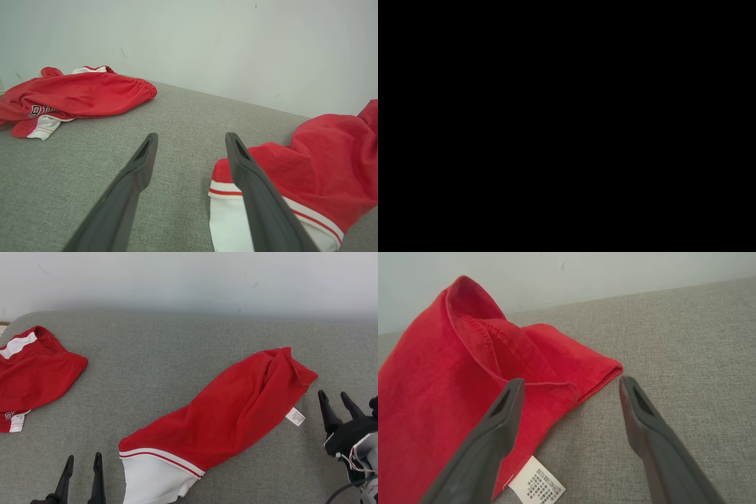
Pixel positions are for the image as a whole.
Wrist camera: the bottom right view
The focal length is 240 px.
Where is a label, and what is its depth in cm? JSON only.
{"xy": [537, 488], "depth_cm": 14.8}
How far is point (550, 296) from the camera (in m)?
0.48
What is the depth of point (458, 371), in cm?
13.7
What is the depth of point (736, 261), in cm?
39.9
